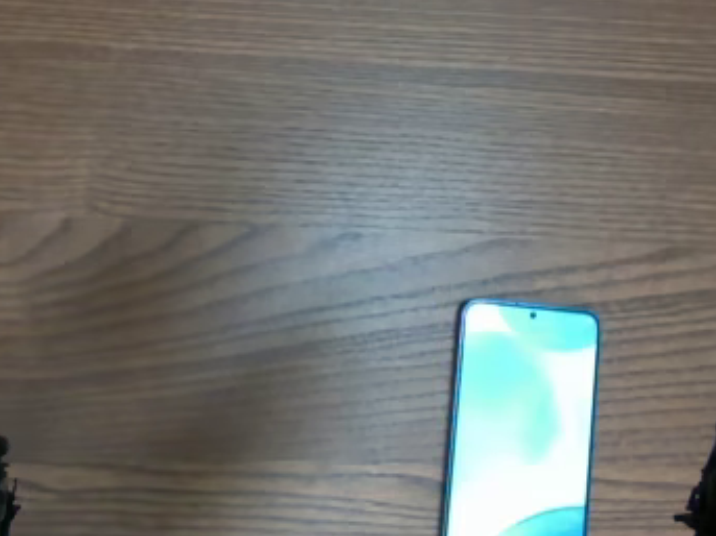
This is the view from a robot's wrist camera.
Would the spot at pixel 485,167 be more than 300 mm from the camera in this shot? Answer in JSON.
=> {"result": true}
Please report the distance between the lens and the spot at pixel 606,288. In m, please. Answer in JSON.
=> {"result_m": 0.373}
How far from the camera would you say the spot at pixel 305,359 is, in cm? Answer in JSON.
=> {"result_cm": 34.9}
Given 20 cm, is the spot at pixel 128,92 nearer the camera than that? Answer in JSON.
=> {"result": false}
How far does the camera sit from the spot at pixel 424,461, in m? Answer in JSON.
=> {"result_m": 0.355}
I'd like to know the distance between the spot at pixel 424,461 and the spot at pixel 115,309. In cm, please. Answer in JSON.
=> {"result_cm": 17.6}
